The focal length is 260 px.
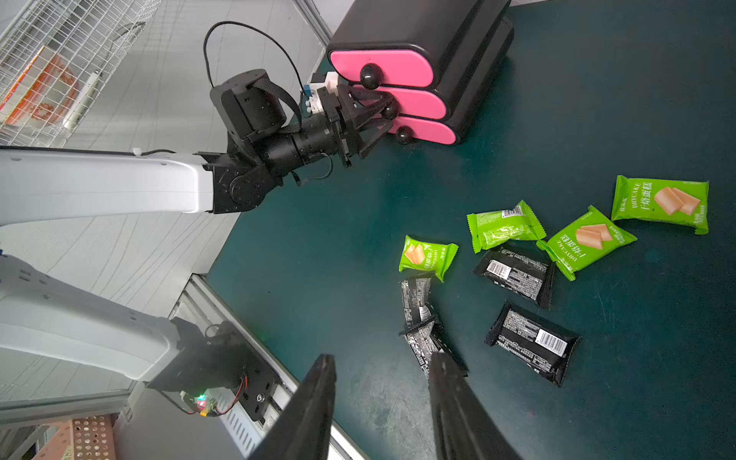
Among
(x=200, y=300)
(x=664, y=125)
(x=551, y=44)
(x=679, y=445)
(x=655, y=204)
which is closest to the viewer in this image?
(x=679, y=445)

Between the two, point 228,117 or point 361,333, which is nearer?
point 228,117

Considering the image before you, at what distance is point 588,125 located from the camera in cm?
35.7

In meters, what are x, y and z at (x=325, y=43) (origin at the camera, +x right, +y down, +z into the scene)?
(-0.152, -0.517, 0.786)

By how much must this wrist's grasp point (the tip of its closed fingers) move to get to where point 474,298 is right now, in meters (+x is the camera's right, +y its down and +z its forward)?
(0.132, 0.040, 0.249)

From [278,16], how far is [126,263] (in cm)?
69.4

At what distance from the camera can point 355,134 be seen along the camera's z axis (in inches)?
14.33

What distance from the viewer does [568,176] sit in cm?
34.5

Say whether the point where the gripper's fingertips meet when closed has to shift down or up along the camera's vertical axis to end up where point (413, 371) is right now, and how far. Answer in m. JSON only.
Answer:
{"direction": "down", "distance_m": 0.133}

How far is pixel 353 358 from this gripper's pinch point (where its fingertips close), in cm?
32.9

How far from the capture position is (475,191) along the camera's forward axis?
399 mm

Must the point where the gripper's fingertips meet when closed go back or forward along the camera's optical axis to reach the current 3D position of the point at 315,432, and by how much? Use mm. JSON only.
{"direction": "back", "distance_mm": 19}

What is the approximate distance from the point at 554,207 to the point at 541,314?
131mm

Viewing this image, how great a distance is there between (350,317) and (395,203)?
19.6cm

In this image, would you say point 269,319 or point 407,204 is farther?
point 269,319

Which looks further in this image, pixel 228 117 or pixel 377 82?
pixel 377 82

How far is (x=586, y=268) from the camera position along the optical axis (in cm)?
30.1

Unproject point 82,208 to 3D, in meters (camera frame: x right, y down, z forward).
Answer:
(-0.272, -0.014, 0.240)

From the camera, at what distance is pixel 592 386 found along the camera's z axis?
0.264 meters

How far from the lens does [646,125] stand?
1.064 feet

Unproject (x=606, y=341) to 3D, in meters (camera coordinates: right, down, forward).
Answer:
(0.243, 0.114, 0.271)

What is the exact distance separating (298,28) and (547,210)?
792 mm

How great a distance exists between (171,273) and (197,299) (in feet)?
0.372

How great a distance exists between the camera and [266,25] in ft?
2.252

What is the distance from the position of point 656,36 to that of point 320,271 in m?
0.607

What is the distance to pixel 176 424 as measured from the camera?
511 mm

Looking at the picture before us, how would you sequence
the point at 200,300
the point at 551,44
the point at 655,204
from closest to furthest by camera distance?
the point at 655,204 → the point at 551,44 → the point at 200,300
